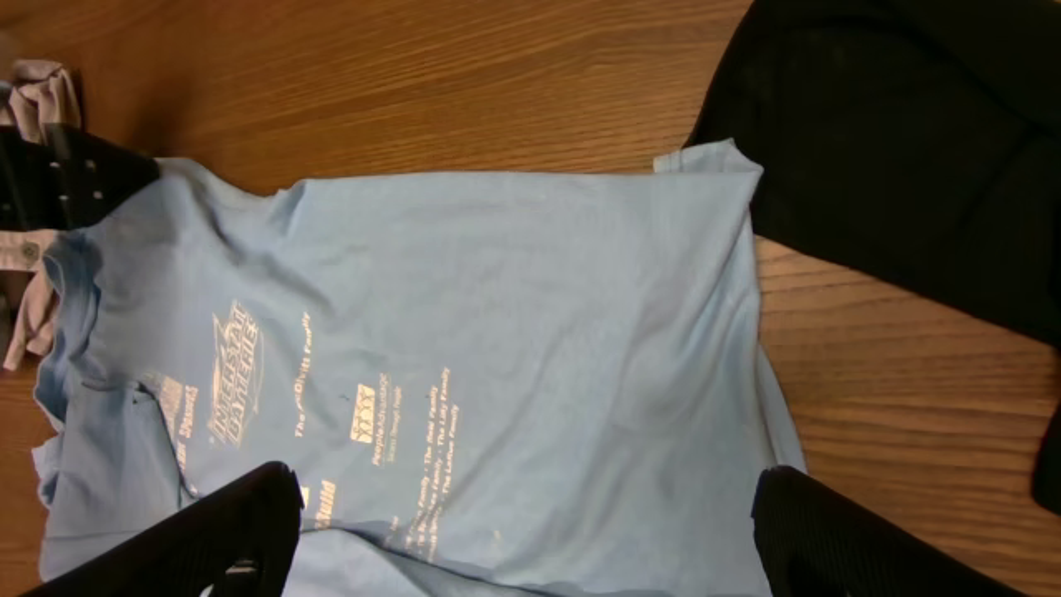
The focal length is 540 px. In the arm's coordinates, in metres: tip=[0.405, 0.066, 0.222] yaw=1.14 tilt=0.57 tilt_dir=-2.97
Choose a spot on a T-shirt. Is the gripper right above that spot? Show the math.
T-shirt: at (461, 339)
Where the gripper would land: (664, 370)
Error right in the image ≈ -0.132 m
Error up in the image ≈ 0.014 m
Image right, in the arm's axes = (cos(yaw), sin(yaw)) = (cos(1.14), sin(1.14)) = (0.418, 0.909)
Image up, in the arm's axes = (-sin(yaw), cos(yaw)) = (-0.909, 0.418)
Move = error right × image right + error up × image up = -0.132 × (0.418, 0.909) + 0.014 × (-0.909, 0.418) = (-0.068, -0.114) m
Target = tip + move = (0.405, 0.066) + (-0.068, -0.114) = (0.337, -0.048) m
Length of the move = √((-0.068)² + (-0.114)²) = 0.133 m
Lined up (within 0.02 m)? 0.133 ≥ 0.02, so no
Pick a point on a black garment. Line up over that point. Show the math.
Black garment: at (886, 98)
Where the gripper would land: (664, 370)
Error right in the image ≈ 0.107 m
Error up in the image ≈ 0.137 m
Image right, in the arm's axes = (cos(yaw), sin(yaw)) = (cos(1.14), sin(1.14)) = (0.418, 0.909)
Image up, in the arm's axes = (-sin(yaw), cos(yaw)) = (-0.909, 0.418)
Move = error right × image right + error up × image up = 0.107 × (0.418, 0.909) + 0.137 × (-0.909, 0.418) = (-0.080, 0.155) m
Target = tip + move = (0.405, 0.066) + (-0.080, 0.155) = (0.325, 0.221) m
Length of the move = √((-0.080)² + 0.155²) = 0.174 m
Lined up to begin with (within 0.02 m)? 0.174 ≥ 0.02, so no
